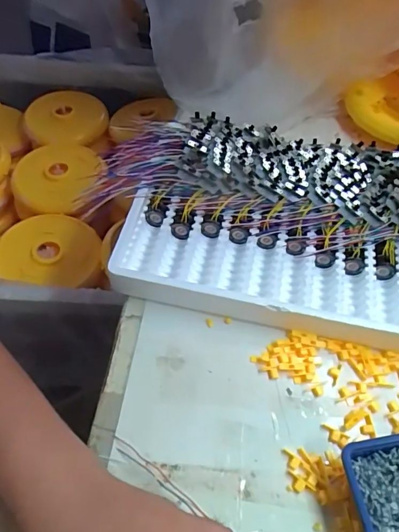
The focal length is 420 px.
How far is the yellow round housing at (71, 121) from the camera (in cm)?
94.0
